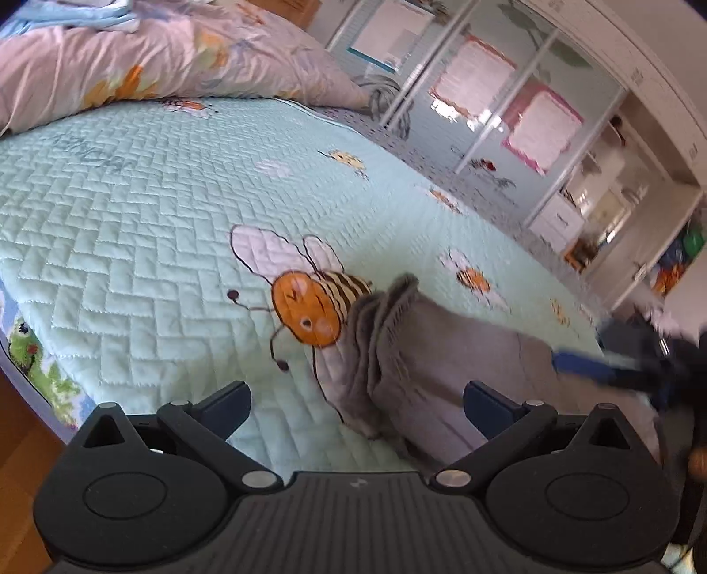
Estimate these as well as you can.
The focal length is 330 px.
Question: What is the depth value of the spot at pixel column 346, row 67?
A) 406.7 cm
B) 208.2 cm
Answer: B

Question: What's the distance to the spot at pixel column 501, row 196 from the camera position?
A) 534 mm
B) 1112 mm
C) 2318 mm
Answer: C

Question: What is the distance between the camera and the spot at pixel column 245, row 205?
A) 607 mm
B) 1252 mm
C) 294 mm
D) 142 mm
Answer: C

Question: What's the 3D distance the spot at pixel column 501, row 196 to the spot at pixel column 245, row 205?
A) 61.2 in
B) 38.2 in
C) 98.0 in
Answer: C

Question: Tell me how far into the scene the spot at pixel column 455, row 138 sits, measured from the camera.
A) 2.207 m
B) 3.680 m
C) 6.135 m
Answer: A

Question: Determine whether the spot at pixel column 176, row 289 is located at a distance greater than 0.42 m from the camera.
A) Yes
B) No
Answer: B

